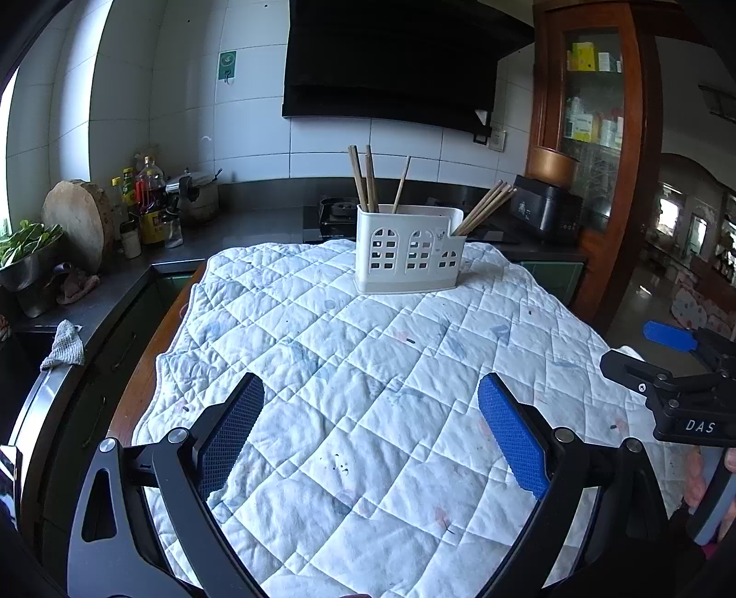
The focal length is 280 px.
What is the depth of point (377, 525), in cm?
17.4
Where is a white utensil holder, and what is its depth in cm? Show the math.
Pixel: (407, 250)
Opposite edges: (408, 292), (412, 205)
Span in pixels = sqrt((412 - 408)^2 + (292 - 205)^2) = 87 px
True span: about 15.6 cm
Distance from the camera = focal length * true span / span in pixels = 280 * 15.6 / 87 = 50.2 cm
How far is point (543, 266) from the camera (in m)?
0.896
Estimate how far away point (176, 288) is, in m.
0.654
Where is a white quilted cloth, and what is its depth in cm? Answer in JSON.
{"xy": [371, 478], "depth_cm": 21.3}
